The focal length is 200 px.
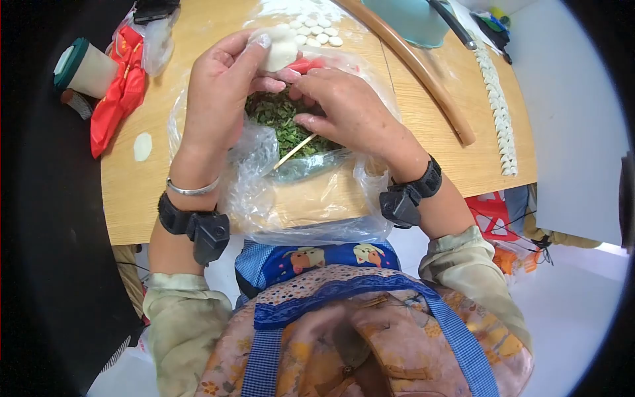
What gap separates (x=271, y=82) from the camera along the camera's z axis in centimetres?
16.6

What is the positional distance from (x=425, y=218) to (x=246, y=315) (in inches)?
10.32

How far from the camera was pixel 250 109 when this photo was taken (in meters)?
0.223

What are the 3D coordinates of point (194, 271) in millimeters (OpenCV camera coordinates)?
(-171, 89, 215)

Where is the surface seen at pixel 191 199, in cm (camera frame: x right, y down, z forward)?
(-13.7, -0.3, 17.5)

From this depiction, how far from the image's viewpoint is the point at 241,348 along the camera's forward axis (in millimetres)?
159

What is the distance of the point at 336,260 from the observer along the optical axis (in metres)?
0.363

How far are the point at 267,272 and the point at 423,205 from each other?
0.301m

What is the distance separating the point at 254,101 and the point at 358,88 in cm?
12.9

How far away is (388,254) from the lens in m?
0.433

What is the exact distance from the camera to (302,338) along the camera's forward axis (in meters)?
0.152

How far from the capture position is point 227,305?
267 mm

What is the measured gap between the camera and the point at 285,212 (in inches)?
10.71

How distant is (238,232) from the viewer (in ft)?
0.842

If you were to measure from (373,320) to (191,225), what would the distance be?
0.687 feet

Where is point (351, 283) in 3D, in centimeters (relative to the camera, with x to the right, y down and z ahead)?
(2.9, 9.2, 22.1)

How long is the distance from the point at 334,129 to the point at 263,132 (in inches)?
3.11

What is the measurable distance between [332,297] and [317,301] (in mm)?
15
